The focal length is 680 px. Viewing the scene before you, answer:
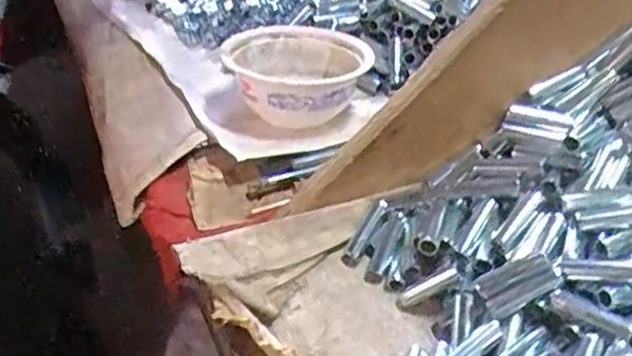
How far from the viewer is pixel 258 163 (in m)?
0.489

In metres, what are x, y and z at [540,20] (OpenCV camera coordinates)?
(0.142, -0.099, 0.427)

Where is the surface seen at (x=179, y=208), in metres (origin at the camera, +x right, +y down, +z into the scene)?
(-0.096, 0.021, 0.477)

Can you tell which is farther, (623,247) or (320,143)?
(320,143)

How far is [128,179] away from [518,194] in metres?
0.282

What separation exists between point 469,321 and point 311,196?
12.3cm

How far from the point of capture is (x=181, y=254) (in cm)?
40.1

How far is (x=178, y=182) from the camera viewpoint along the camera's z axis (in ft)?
1.617

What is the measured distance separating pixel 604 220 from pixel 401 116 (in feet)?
0.427

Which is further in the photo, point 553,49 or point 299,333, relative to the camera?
point 553,49

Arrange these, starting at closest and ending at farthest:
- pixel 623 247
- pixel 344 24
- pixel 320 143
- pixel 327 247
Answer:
pixel 623 247 < pixel 327 247 < pixel 320 143 < pixel 344 24

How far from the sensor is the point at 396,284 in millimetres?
419

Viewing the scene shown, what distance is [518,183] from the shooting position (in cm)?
41.7

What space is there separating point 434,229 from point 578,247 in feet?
0.271

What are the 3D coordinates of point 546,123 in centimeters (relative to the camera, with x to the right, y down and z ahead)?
(14.6, -3.4, 42.8)

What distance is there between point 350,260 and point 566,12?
21.2cm

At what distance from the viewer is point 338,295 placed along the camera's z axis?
0.416 metres

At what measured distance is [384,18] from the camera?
570 mm

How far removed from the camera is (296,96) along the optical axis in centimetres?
48.7

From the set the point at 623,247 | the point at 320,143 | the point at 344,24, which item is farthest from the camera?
the point at 344,24

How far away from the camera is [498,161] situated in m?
0.427

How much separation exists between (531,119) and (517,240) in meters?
0.082

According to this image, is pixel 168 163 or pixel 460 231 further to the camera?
pixel 168 163
